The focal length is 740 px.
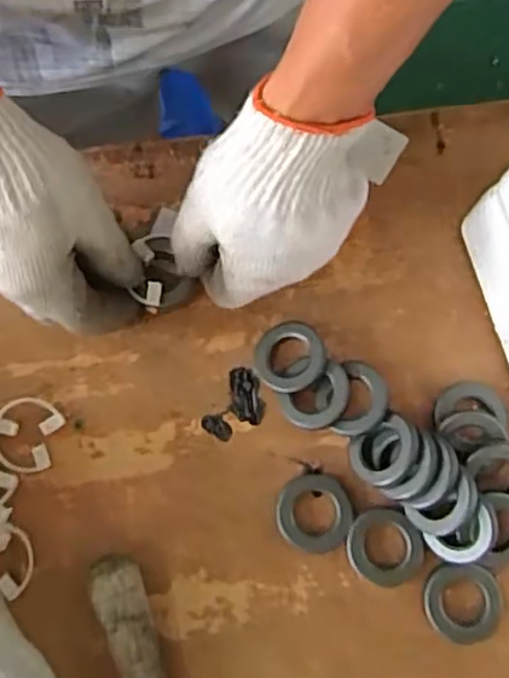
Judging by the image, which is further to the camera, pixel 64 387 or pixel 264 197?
pixel 64 387

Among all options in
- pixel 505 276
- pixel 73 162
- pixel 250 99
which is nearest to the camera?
pixel 250 99

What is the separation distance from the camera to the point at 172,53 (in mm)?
467

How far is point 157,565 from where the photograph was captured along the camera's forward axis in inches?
17.58

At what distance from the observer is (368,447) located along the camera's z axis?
0.452 meters

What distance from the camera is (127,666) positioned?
0.416 meters

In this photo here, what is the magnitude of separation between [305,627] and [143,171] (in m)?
0.301

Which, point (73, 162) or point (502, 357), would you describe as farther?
point (502, 357)

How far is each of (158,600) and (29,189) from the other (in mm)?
247

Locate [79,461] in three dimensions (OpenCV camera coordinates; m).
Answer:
(-0.106, 0.074, 0.454)

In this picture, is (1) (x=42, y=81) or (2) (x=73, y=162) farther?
(1) (x=42, y=81)

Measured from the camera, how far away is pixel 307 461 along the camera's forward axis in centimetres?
45.8

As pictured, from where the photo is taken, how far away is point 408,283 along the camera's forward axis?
1.566 ft

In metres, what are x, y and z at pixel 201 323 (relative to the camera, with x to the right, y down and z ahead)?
(-0.034, -0.010, 0.469)

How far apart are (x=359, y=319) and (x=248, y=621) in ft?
0.632

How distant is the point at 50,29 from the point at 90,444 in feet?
0.822

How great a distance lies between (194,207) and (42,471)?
0.187 meters

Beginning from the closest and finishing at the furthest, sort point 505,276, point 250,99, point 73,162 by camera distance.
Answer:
point 250,99
point 73,162
point 505,276

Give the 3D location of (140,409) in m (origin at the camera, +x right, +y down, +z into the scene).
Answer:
(-0.070, 0.043, 0.461)

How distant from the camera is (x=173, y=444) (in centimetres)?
45.7

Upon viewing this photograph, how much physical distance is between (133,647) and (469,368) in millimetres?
256

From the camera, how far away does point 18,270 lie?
14.99 inches

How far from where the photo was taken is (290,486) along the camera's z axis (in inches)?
17.80
